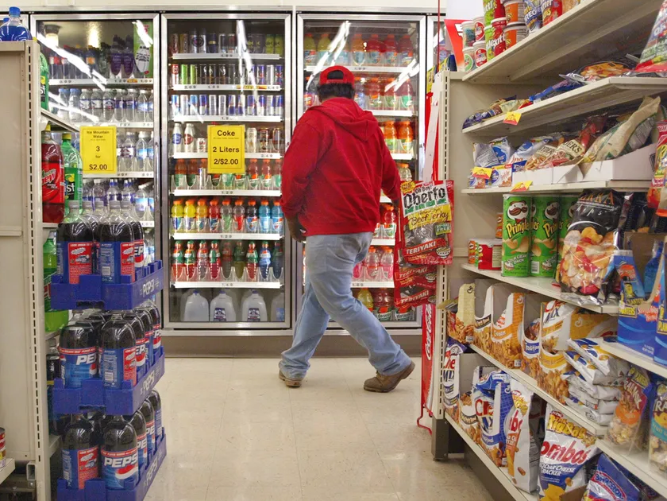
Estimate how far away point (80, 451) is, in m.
2.20
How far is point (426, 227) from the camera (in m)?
2.57
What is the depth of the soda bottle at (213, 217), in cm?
452.0
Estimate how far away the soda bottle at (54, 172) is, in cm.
225.8
